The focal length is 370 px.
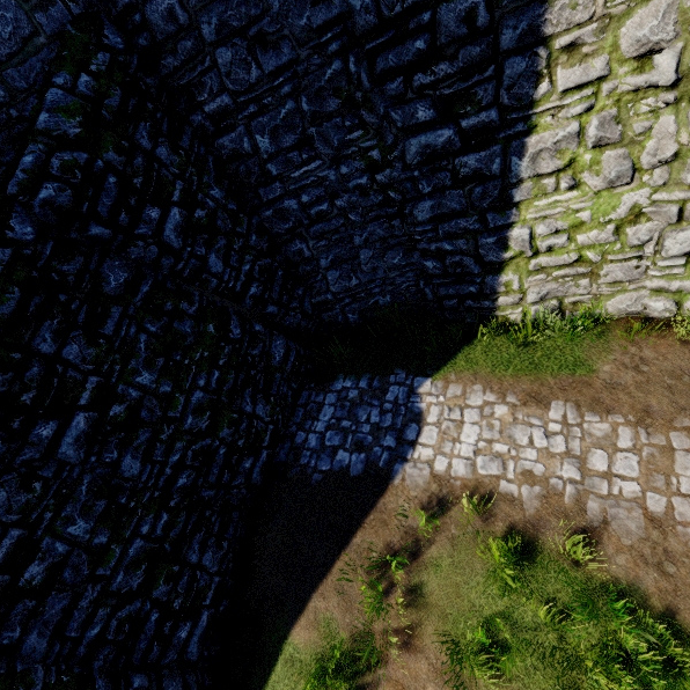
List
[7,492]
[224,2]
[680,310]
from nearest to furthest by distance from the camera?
1. [7,492]
2. [224,2]
3. [680,310]

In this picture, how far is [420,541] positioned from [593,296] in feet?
16.3

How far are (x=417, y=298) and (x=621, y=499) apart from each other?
470cm

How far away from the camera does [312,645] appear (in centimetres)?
529

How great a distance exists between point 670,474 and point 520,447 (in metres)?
1.82

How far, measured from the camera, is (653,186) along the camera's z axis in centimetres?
496

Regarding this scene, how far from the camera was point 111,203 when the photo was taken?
16.4 feet

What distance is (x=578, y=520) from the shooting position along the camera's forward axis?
16.3ft

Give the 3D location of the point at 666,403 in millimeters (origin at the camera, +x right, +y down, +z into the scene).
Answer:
(4695, 851, 5346)

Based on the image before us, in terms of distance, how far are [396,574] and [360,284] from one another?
5.16 metres

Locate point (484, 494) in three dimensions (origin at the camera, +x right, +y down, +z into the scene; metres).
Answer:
(2.09, 2.24, 5.54)

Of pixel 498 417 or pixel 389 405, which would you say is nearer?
pixel 498 417

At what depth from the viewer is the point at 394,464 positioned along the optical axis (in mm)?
6319

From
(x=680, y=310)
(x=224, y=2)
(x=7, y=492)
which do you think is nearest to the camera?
(x=7, y=492)

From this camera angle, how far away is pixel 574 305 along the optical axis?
21.6ft

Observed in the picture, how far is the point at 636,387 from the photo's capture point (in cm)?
561

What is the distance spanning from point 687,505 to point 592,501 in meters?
1.04

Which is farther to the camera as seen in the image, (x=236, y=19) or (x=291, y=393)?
(x=291, y=393)

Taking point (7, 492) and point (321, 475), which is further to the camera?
point (321, 475)

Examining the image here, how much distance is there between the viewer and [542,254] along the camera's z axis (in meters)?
6.10

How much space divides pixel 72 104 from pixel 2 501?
482 centimetres

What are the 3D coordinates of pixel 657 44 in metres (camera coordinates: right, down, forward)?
(3.47, -3.34, 4.02)

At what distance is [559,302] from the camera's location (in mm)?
6573
